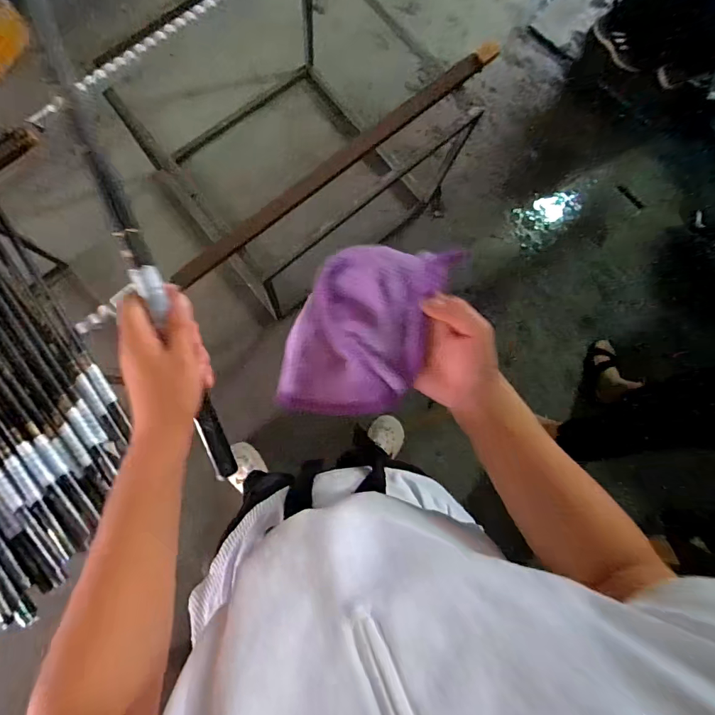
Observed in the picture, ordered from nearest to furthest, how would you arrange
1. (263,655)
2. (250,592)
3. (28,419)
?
(263,655), (250,592), (28,419)

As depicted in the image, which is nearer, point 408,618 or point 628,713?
point 628,713

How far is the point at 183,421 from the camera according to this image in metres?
0.323

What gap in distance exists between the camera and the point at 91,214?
1274 mm

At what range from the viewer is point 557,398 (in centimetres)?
115.2

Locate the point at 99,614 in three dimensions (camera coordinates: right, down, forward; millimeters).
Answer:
(-181, 178, 291)

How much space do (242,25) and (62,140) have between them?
69.6 centimetres

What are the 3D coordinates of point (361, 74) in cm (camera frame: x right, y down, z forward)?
(1.2, -104.2, 146.6)

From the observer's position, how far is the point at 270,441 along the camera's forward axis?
4.082ft

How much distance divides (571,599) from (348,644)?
0.143 meters

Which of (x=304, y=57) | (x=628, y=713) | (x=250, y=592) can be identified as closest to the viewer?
(x=628, y=713)

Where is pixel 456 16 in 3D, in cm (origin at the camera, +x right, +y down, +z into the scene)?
(35.0, -121.8, 142.7)

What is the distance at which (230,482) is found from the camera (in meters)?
1.210

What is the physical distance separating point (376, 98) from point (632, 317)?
1.152 m

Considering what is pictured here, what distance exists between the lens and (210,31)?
4.301 feet

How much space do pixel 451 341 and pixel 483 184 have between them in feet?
4.184

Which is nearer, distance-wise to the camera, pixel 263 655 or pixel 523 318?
pixel 263 655

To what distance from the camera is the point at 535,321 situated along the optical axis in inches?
49.61

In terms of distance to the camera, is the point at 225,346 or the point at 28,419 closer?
the point at 28,419

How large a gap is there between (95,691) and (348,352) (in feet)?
0.970

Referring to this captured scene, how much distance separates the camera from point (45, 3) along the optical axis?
1236 millimetres

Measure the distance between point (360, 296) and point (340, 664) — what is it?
24.0 cm

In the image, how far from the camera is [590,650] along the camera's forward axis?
222 millimetres
